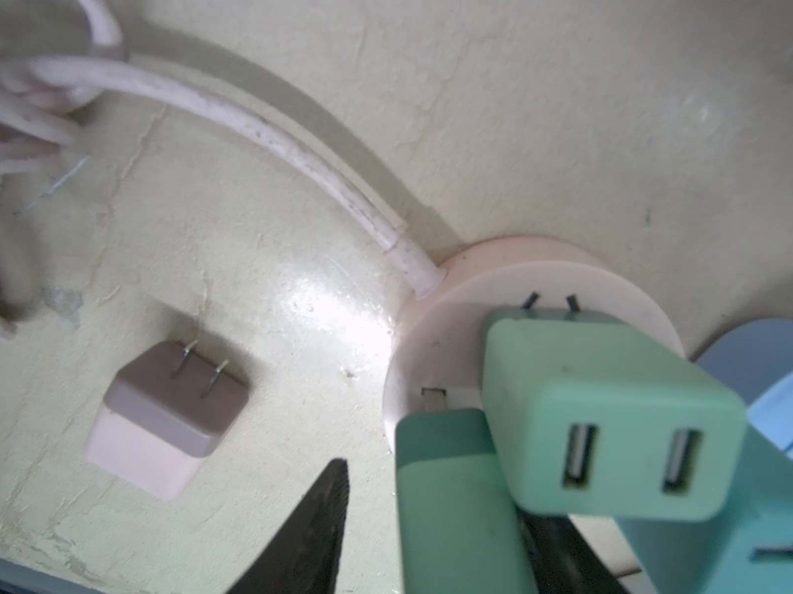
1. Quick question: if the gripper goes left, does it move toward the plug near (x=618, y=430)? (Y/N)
N
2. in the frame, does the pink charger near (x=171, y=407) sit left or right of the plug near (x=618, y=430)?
left
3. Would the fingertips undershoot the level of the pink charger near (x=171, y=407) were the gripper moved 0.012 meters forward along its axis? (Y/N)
Y
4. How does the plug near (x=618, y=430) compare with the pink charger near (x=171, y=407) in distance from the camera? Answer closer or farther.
closer
